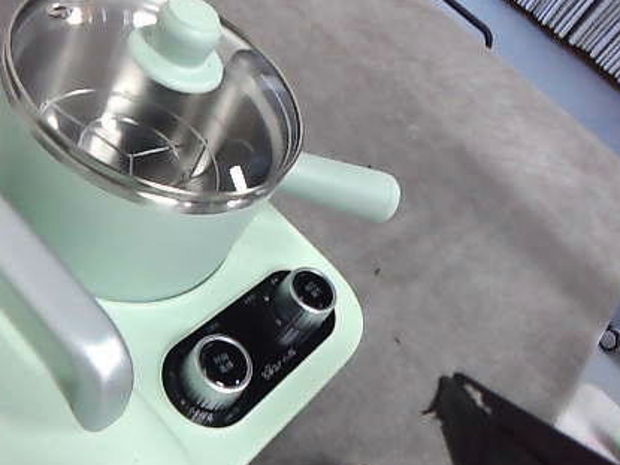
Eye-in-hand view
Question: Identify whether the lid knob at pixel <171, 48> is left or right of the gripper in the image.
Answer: Left

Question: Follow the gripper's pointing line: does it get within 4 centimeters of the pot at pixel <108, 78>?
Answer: No

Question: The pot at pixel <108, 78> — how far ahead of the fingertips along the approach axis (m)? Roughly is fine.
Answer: 0.26 meters

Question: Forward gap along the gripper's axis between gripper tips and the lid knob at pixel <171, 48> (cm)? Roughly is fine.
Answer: 22 centimeters

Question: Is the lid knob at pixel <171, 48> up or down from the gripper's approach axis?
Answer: Up

